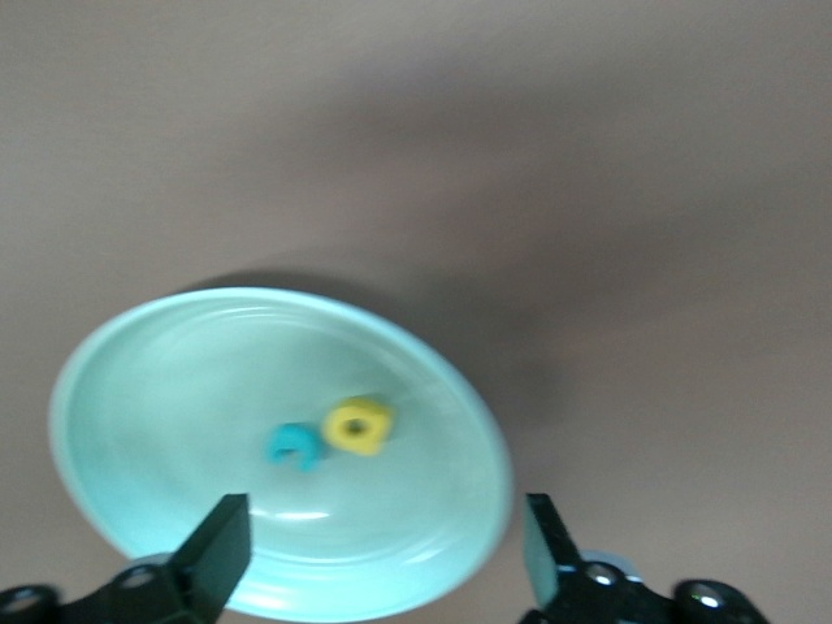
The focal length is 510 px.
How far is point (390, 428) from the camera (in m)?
0.228
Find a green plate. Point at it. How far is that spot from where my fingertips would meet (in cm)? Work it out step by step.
Where the fingertips would meet: pixel (388, 508), depth ≈ 16.4 cm
Green plate: pixel (156, 377), depth ≈ 22.1 cm
Forward = object depth - fingertip depth = 22.1 - 16.4 = 5.7 cm
Right of the fingertips ≈ -10.6 cm
Down from the fingertips ≈ -3.6 cm
Distance = sqrt(forward^2 + right^2 + down^2) = sqrt(5.7^2 + (-10.6)^2 + (-3.6)^2) = 12.6 cm
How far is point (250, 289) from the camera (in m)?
0.179
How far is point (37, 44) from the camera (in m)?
0.168
